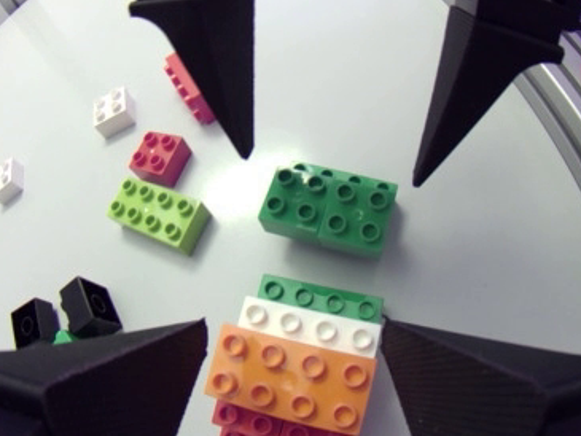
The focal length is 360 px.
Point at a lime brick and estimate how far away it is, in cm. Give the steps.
Location: (158, 212)
Endpoints: (148, 236), (170, 188)
Size in the image = √((170 - 148)² + (236 - 188)²) = 53 px
Actual size ≈ 3.2 cm
Depth = focal length · actual size / size in the image = 360 · 3.2 / 53 = 21.7 cm
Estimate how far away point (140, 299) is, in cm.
21.1
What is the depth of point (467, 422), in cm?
6.2
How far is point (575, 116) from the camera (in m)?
0.18
